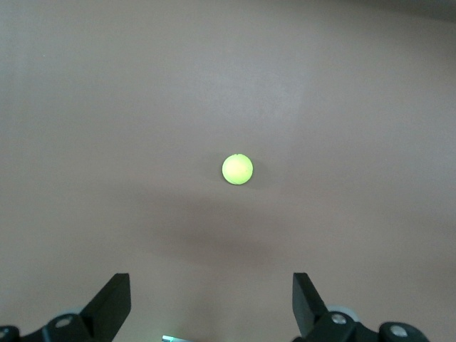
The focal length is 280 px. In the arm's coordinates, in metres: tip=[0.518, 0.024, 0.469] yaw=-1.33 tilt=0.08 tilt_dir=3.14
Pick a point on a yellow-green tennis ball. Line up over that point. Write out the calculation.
Yellow-green tennis ball: pixel (238, 167)
Where the gripper would land: (229, 170)
Gap right in the image ≈ 0.019 m
Gap up in the image ≈ 0.008 m
Image right, in the arm's axes = (cos(yaw), sin(yaw)) = (cos(-1.33), sin(-1.33)) = (0.238, -0.971)
Image up, in the arm's axes = (-sin(yaw), cos(yaw)) = (0.971, 0.238)
Move = gap right · image right + gap up · image up = 0.019 · (0.238, -0.971) + 0.008 · (0.971, 0.238) = (0.012, -0.017) m
Target = tip + move = (0.518, 0.024) + (0.012, -0.017) = (0.530, 0.007) m
Distance to move = √(0.012² + (-0.017)²) = 0.021 m
Lined up before moving (within 0.02 m)? 0.021 ≥ 0.02, so no
